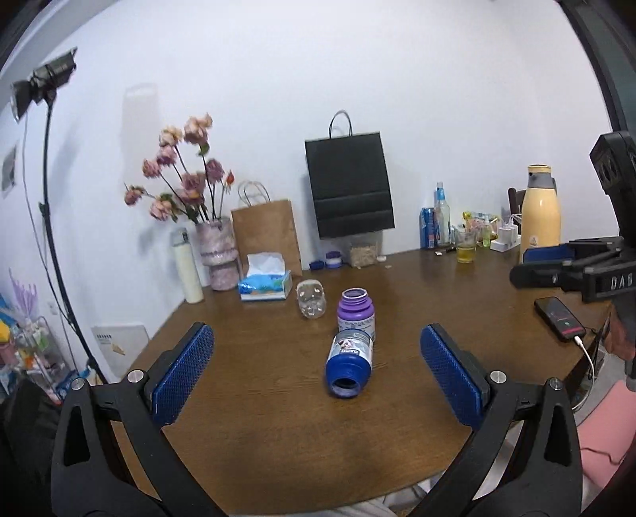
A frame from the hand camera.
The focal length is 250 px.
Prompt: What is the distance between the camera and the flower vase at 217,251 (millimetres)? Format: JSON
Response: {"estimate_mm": 740}

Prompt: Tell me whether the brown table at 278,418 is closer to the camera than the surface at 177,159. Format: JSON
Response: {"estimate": true}

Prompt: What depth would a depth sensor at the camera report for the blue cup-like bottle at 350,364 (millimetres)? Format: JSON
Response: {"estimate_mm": 284}

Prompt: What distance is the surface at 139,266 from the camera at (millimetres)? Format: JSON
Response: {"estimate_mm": 828}

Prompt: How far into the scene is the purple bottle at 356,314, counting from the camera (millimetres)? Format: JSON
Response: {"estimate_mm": 375}

